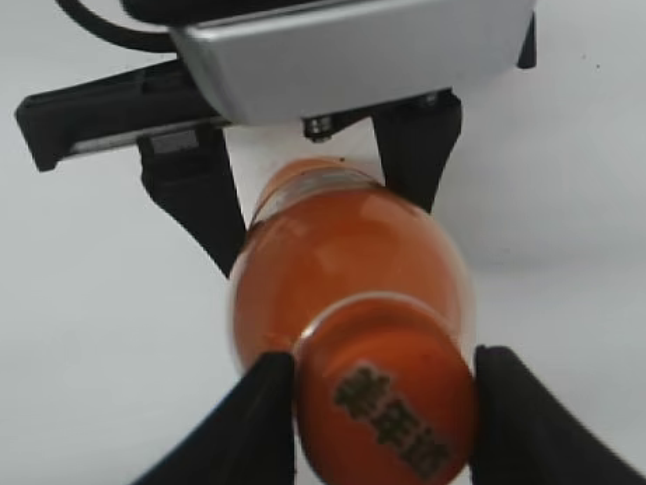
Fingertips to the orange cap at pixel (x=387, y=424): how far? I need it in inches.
0.5 in.
